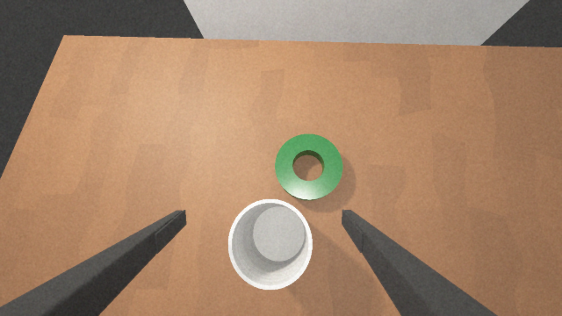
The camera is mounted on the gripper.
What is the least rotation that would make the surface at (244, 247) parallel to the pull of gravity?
1 degree
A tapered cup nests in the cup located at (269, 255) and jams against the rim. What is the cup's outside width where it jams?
5.3 centimetres
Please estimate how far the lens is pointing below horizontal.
74 degrees
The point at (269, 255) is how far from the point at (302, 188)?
7.4 centimetres
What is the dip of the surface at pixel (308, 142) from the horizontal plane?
0 degrees
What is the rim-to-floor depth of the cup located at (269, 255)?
6.9 centimetres
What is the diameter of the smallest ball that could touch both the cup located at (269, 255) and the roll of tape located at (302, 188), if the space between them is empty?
1.1 centimetres
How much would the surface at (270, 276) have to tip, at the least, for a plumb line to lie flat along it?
0 degrees
